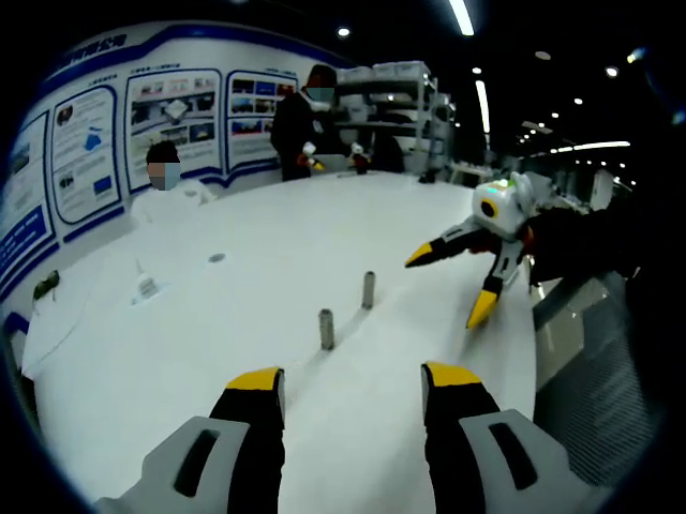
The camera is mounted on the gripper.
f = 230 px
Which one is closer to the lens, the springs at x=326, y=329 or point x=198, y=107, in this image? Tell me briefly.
The springs at x=326, y=329, I think.
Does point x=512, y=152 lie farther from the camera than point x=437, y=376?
yes
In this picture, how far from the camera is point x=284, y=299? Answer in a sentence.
It's 33.2 cm away.
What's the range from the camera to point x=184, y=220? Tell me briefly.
About 66.6 cm from the camera.
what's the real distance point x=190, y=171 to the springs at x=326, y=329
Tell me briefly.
211.0 cm or so.
